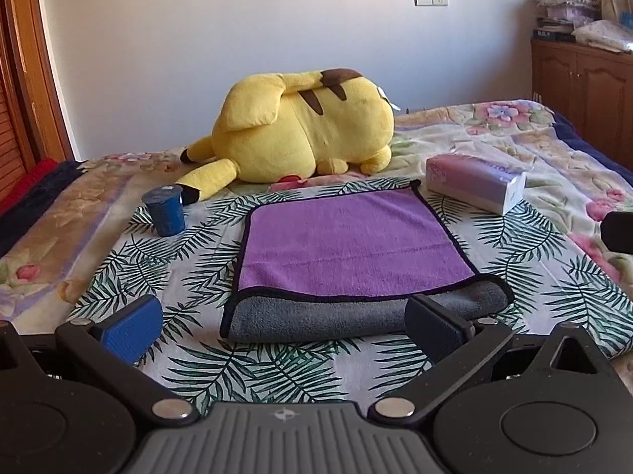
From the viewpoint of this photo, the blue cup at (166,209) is 0.548 meters away.
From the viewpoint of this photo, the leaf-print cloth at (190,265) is 0.488 meters away.
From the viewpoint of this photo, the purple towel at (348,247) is 0.473 meters away.
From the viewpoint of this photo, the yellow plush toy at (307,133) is 0.731 meters away.
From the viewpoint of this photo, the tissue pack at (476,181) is 0.511 meters away.
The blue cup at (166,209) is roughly 0.056 meters across.
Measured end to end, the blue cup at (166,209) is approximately 0.079 meters.
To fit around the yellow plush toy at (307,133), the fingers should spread 0.214 meters.
